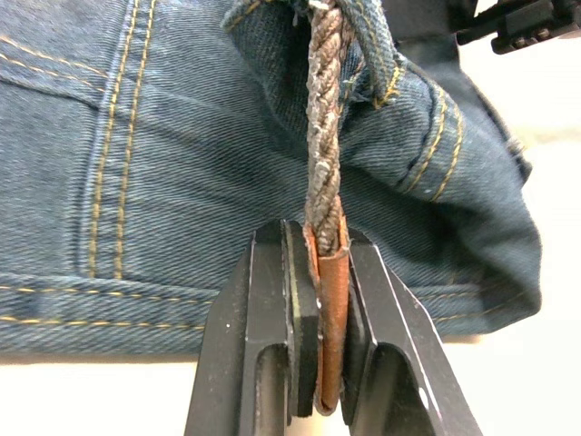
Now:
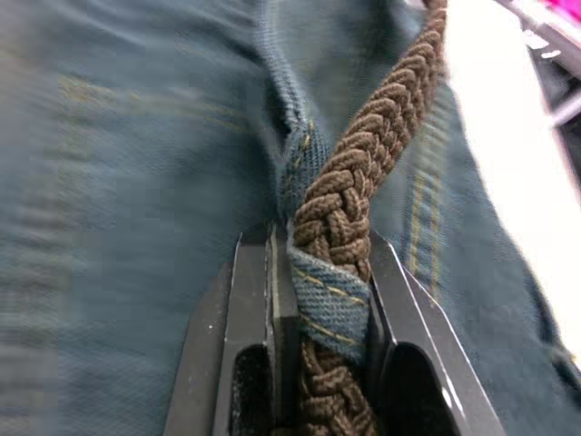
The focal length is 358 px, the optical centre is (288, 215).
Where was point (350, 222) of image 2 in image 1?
moved
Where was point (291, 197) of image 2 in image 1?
moved
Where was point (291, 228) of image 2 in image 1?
on the gripper
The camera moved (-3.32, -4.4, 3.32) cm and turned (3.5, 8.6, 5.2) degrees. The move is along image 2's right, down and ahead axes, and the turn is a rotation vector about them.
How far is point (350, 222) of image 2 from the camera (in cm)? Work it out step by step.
Match in image 1: it moved, so can't triangulate
Depth ≈ 6.5 cm
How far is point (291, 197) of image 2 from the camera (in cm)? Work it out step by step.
Match in image 1: it moved, so can't triangulate
Depth ≈ 8.0 cm
